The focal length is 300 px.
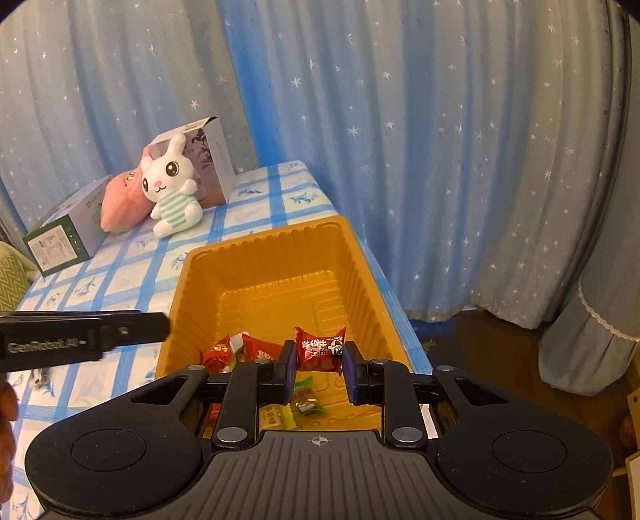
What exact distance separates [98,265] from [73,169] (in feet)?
1.927

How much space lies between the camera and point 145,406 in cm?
6.1

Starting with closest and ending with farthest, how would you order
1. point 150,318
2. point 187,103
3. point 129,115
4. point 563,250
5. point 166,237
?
point 150,318
point 166,237
point 187,103
point 129,115
point 563,250

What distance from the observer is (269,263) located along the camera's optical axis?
392 millimetres

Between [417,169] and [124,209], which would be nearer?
[124,209]

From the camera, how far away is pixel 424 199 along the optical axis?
0.838m

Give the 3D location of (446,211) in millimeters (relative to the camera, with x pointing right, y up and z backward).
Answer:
(400, 206, -870)

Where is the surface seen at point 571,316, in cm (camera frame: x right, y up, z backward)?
(91.3, -14.3, -79.3)

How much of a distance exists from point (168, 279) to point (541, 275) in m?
1.196

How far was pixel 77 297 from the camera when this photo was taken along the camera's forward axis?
45.5cm

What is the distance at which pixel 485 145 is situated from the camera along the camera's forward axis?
70.6 cm

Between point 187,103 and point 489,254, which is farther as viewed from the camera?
point 489,254

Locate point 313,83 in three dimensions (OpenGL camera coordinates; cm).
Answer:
(-1.5, 47.3, -62.3)

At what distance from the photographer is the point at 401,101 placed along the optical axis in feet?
2.001

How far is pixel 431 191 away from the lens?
2.697ft

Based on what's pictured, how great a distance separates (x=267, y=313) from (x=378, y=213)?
592mm

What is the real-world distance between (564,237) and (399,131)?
27.90 inches

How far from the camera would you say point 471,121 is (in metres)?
0.672

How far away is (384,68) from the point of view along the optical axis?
567mm

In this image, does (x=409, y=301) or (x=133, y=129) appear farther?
(x=409, y=301)

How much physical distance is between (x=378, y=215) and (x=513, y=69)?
24.09 inches

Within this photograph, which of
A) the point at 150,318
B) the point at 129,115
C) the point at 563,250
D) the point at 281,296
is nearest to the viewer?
the point at 150,318

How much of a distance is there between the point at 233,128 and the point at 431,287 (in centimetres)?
87.2
